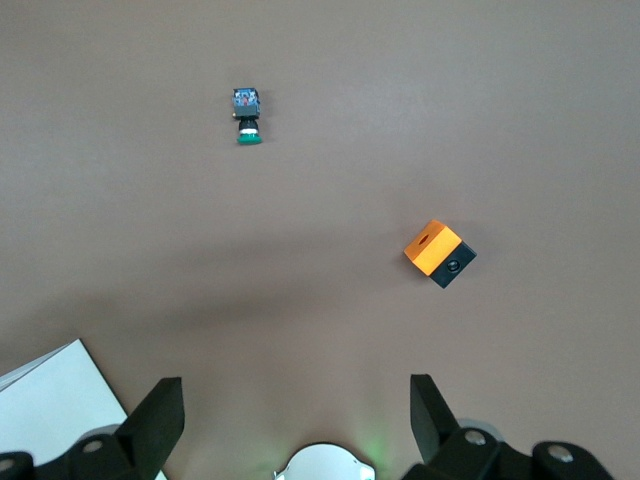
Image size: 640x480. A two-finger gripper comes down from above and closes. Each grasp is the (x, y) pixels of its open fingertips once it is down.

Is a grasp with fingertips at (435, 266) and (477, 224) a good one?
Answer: No

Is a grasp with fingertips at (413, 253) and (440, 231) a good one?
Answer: No

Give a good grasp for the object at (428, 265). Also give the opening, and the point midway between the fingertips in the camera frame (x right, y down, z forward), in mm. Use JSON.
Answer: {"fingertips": [[423, 278], [460, 232]], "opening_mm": 90, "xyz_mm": [183, 22, 594]}

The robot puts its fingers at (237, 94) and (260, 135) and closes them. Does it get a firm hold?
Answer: No

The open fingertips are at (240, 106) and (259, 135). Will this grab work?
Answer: No

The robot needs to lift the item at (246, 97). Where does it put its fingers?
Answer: [[231, 117], [267, 116]]

